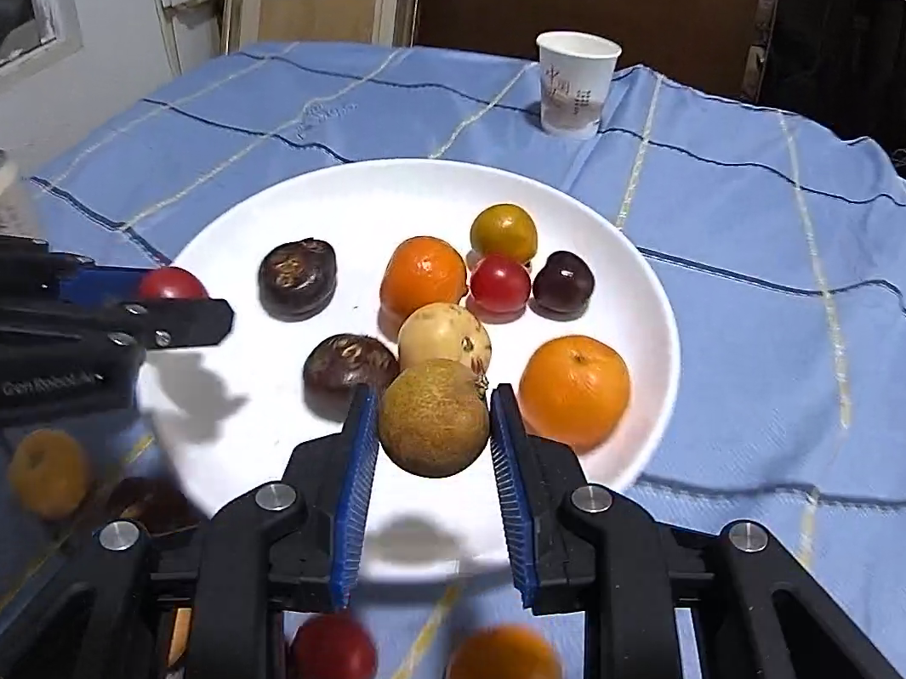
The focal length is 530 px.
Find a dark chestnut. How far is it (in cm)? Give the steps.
Position in the image: (297, 276)
Edges: (297, 241), (297, 319)
Span in the image = 319 − 241 = 78 px
True span ≈ 4.2 cm
Distance from the camera = focal length × true span ÷ span in the image = 530 × 4.2 ÷ 78 = 28.5 cm
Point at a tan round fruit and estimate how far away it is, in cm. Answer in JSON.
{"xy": [434, 415], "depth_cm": 10.9}
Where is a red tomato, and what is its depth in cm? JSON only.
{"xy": [335, 653], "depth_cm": 13.3}
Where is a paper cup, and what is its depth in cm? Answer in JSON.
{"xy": [576, 62], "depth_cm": 39.2}
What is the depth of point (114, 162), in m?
0.419
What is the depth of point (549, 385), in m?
0.198
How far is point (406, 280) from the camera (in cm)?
24.4
